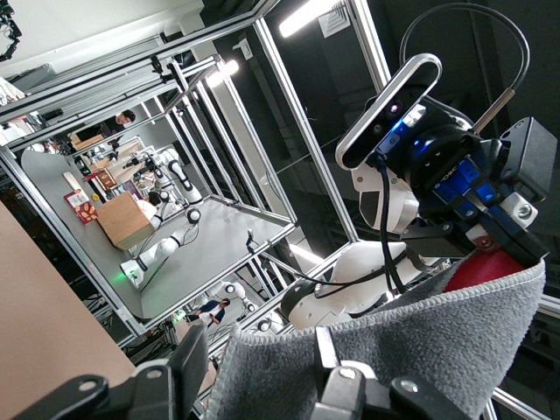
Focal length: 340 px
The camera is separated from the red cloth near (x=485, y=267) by 19.7cm.
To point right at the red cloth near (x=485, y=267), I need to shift 12.8cm right and 2.8cm up.
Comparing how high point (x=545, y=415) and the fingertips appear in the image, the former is lower.
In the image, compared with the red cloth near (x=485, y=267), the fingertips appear lower.
